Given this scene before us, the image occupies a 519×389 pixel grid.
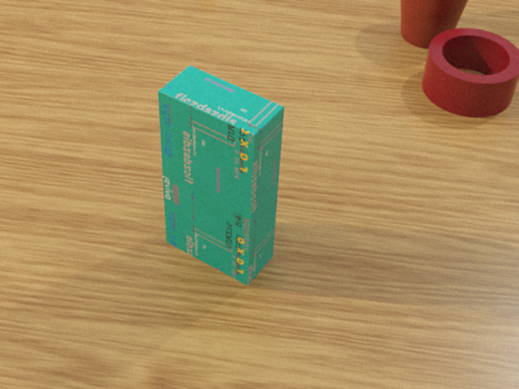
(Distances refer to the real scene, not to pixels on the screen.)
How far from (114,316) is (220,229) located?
119 millimetres

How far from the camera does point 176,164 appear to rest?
0.728 meters

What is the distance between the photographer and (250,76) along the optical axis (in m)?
0.998

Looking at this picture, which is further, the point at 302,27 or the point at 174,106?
the point at 302,27

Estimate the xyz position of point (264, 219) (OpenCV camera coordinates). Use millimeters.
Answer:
(5, 21, 743)

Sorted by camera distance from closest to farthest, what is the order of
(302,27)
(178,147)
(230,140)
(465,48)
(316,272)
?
(230,140) < (178,147) < (316,272) < (465,48) < (302,27)

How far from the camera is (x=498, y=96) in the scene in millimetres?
944

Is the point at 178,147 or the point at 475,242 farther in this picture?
the point at 475,242

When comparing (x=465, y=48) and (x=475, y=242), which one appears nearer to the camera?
(x=475, y=242)

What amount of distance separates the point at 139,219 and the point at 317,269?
17.9cm

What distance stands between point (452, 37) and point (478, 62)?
2.05 inches

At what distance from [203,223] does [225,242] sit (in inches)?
0.99

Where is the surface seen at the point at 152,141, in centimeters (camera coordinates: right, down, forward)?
(-11.3, -5.6, 91.1)

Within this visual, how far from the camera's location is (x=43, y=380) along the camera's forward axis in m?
0.700

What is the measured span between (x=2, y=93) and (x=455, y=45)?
51.8 cm

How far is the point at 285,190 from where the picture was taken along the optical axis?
0.867 meters

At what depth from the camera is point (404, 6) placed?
102.8 centimetres

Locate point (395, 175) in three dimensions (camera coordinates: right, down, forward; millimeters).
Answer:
(140, -20, 889)

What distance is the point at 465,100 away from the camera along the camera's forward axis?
0.946 m

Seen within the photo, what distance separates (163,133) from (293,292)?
0.617 feet

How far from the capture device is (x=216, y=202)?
0.727 m

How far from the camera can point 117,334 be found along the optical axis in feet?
2.412

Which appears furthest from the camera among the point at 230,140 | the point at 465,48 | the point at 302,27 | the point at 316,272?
the point at 302,27
